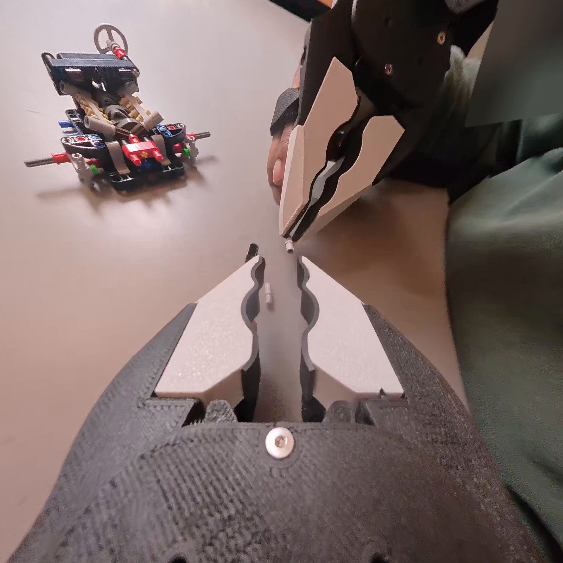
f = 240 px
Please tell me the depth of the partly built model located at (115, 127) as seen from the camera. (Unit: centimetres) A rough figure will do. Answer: About 17 centimetres.
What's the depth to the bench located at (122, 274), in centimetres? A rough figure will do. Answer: About 16 centimetres.
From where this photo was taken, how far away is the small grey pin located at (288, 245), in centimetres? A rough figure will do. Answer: About 16 centimetres.
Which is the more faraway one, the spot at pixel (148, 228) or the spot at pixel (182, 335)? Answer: The spot at pixel (148, 228).
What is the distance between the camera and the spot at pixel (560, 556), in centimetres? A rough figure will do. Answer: About 14 centimetres.
